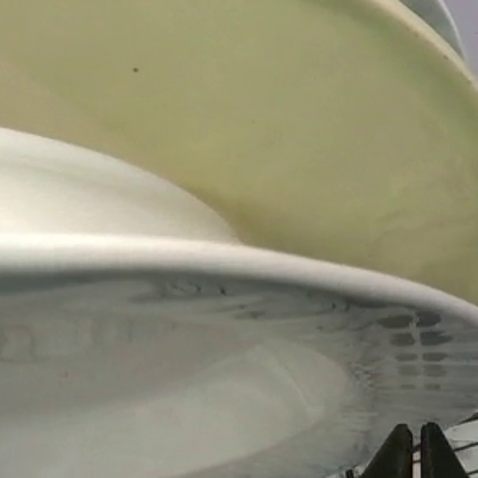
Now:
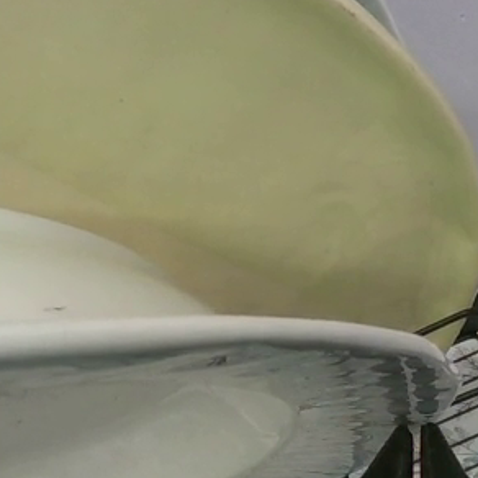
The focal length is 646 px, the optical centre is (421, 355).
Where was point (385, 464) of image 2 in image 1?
on the gripper
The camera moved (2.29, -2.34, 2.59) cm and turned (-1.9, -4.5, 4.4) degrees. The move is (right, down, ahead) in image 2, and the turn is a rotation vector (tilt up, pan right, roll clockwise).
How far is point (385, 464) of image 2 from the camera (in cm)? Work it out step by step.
Match in image 1: it moves with the camera, so can't triangulate
Depth by eye ≈ 11.3 cm
